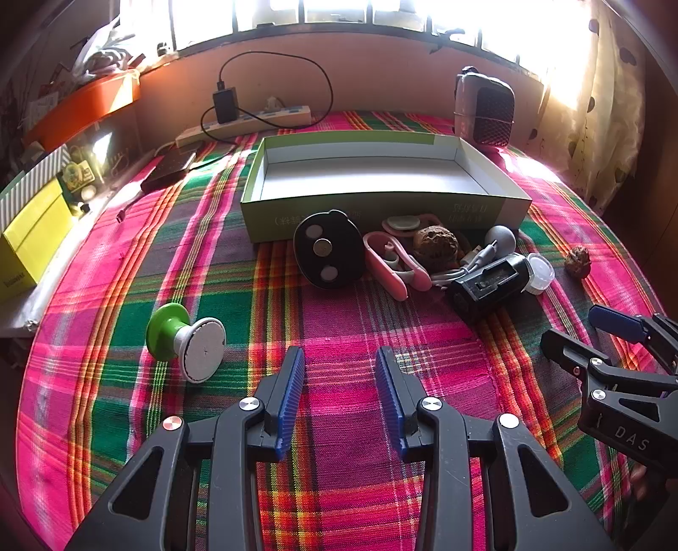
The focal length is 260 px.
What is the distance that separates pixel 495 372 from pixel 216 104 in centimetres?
53.0

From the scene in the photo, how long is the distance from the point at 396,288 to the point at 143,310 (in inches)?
6.63

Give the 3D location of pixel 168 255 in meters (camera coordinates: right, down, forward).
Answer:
(-0.140, -0.027, 0.180)

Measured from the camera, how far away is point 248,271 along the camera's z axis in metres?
0.17

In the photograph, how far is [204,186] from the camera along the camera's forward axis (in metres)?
0.25

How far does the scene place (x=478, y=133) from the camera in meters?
0.30

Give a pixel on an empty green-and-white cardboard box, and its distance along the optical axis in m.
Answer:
(381,202), 0.167 m

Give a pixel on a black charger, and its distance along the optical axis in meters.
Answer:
(225, 106), 0.351 meters

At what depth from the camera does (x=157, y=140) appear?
1.418 ft

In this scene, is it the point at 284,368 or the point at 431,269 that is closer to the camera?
the point at 284,368

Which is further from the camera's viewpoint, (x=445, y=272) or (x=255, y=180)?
(x=255, y=180)

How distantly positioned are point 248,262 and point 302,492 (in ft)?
0.47

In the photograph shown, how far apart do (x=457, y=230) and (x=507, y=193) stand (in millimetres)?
86

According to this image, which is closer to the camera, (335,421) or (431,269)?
(335,421)

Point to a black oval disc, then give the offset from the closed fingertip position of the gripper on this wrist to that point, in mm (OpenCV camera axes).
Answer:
(329, 250), offset (-5, -55, 13)

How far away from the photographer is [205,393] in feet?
0.37

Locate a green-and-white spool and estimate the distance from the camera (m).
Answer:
(187, 340), 0.097 m

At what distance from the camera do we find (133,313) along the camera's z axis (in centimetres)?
14.3

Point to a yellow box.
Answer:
[33, 237]

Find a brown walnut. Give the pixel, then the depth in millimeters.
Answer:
(437, 243), 148 millimeters

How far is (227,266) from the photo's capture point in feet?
0.56

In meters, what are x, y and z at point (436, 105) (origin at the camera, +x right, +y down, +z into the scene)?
(0.228, -0.428, 0.475)

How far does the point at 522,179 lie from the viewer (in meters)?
0.29
